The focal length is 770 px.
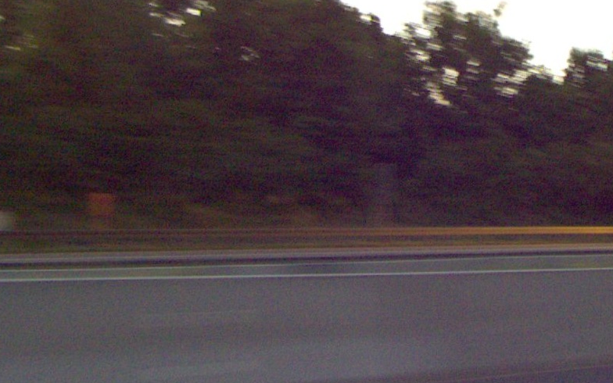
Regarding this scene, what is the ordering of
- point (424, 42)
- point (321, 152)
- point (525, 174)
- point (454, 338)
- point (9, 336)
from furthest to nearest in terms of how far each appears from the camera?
point (424, 42) → point (525, 174) → point (321, 152) → point (454, 338) → point (9, 336)

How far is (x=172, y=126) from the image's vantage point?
3562cm

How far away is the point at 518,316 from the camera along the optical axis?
647 cm

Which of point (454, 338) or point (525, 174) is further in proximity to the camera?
point (525, 174)

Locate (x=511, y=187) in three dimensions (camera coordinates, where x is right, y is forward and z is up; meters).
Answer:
(11.19, 40.91, 0.26)

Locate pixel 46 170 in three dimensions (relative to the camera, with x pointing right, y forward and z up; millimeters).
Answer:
(-10478, 34038, 825)

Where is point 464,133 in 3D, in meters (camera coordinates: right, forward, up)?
(8.60, 41.14, 3.07)

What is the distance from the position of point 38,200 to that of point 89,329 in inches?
1162

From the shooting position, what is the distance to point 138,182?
34.8 m

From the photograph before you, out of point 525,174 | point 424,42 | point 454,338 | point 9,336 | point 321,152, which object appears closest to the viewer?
point 9,336

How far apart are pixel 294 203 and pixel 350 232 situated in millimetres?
5471

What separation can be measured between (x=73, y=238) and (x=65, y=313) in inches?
945

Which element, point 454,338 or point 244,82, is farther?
point 244,82

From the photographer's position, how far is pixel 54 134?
115 feet

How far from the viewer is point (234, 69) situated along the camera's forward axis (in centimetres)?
4239

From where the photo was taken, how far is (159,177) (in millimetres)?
34941

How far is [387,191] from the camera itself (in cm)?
3409

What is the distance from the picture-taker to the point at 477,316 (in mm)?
6360

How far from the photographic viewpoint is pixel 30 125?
35.0 metres

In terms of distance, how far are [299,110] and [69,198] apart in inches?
444

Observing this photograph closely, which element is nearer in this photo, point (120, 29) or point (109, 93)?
point (120, 29)

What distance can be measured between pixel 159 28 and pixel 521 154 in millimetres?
19632

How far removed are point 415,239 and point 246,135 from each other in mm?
9277
